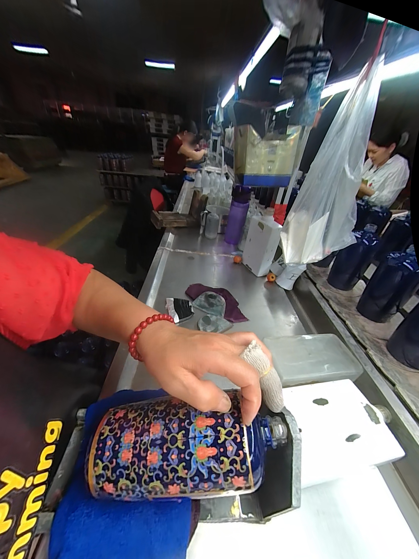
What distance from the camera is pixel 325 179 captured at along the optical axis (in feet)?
1.225

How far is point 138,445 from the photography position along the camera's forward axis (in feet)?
0.597

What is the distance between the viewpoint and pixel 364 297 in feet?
1.722

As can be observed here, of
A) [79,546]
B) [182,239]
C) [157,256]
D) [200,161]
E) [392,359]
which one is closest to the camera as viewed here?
[79,546]

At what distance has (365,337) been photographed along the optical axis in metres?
0.454

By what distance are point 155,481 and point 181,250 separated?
643 mm

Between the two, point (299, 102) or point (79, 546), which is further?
point (299, 102)

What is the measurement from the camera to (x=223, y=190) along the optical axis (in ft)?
3.841

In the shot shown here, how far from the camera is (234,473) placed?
16.9 cm

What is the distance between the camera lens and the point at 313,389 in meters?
0.324

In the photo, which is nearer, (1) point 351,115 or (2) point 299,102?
(1) point 351,115

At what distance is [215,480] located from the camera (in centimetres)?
16.9

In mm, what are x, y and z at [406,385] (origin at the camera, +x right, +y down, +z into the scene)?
(364, 196, 369)

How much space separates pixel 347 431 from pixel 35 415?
0.378m

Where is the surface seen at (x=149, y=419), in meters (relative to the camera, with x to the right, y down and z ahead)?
(-0.059, 0.138, 0.197)

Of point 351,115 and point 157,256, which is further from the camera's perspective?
point 157,256

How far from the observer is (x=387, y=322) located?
1.657 feet

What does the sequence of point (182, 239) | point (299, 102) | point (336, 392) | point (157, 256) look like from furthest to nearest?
point (182, 239), point (157, 256), point (299, 102), point (336, 392)

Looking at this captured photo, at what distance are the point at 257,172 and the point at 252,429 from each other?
54.6 cm

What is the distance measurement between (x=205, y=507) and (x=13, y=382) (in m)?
0.246

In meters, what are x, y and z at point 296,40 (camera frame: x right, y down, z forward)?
(0.196, -0.536, 0.449)

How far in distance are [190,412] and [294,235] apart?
1.298 feet

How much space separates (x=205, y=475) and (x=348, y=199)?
0.502 meters
